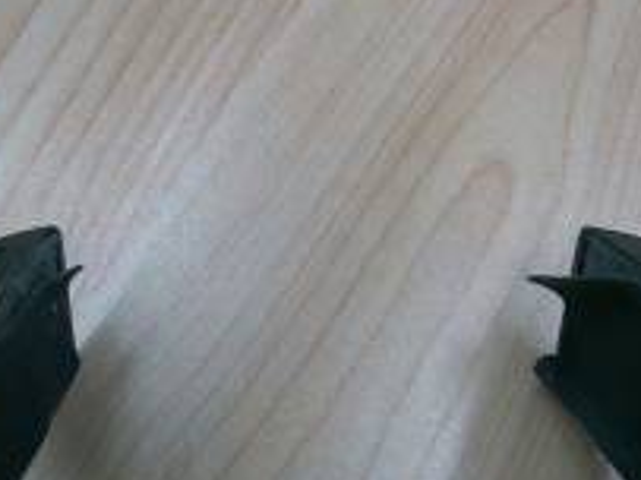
* **farther from lens, the spot at pixel (241, 273) or the spot at pixel (7, 478):** spot at pixel (241, 273)
* **depth at the spot at pixel (345, 108) (inches):** 5
* **the spot at pixel (557, 383) distance to camera (inches):** 4
* **estimated depth of the spot at pixel (386, 301) (inches):** 4
* **Euclidean distance the spot at pixel (345, 108) to the spot at pixel (112, 14) (inches):** 2
